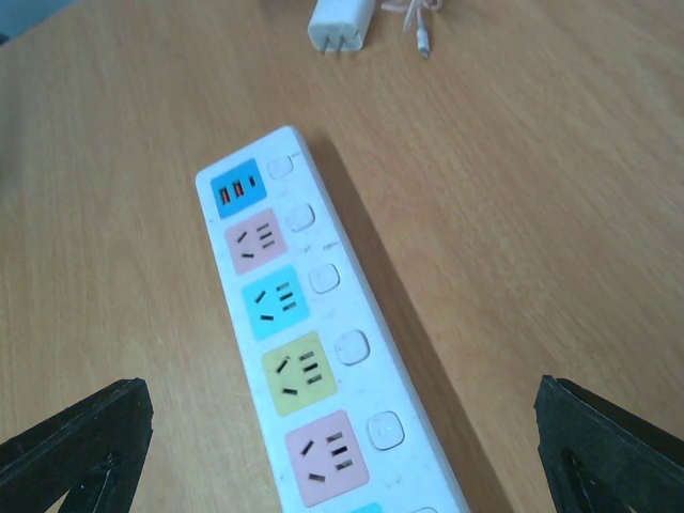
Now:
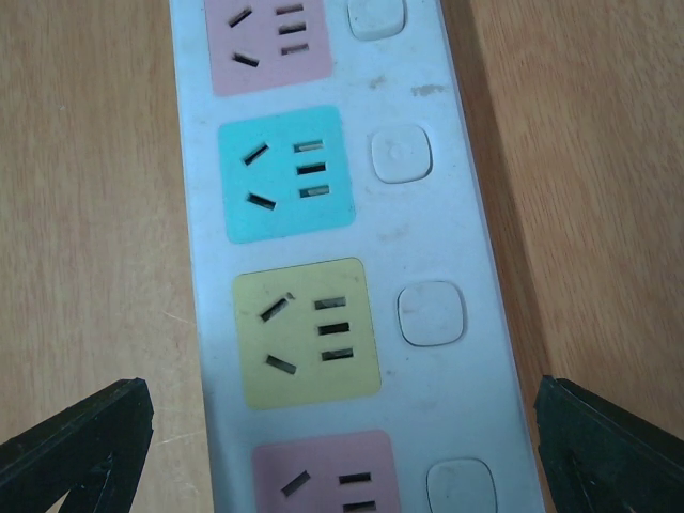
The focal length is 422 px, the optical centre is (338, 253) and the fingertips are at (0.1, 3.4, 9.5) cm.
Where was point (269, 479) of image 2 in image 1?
[295, 448]
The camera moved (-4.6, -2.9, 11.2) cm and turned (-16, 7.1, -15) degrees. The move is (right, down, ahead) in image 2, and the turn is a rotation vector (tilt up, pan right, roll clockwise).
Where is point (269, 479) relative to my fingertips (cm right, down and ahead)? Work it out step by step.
Match in image 1: (295, 448)
Lens distortion: small
Without the rotation = (295, 448) rotated by (16, -7.1, 15) degrees = (215, 300)
Disparity in y = 300 - 479 = -179 px
Pixels from centre = 300 - 253 = 47 px
Depth = (focal length * move down - pixels from centre * move ahead) / disparity = (422 * (-2.9) - 47 * 11.2) / (-179) = (-1223.8 - 526.4) / (-179) = -1750.2 / (-179) = 9.8 cm
Right of the camera = (x - centre x) * depth / focal length = (269 - 338) * 9.8 / 422 = -1.6 cm
Down from the camera = (y - centre y) * depth / focal length = (479 - 253) * 9.8 / 422 = 5.2 cm
Offset = (right, down, depth) - fingertips = (-1.6, 5.2, 9.8) - (0.1, 3.4, 9.5) = (-1.7, 1.8, 0.3) cm
Between the fingers? no
